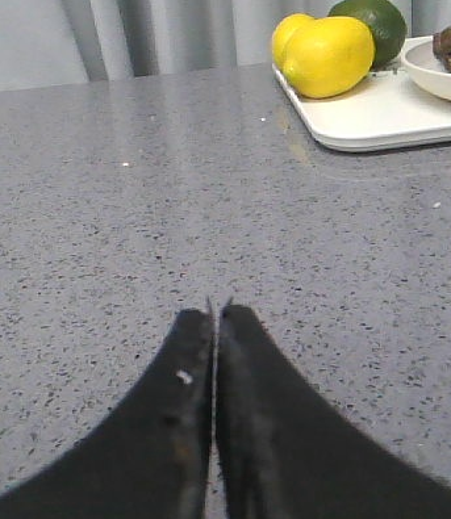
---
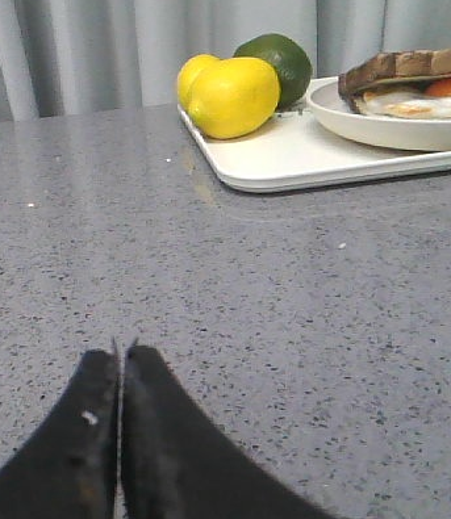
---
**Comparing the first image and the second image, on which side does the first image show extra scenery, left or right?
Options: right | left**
left

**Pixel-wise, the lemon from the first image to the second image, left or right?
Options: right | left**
left

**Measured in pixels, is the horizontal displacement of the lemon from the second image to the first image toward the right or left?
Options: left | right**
right

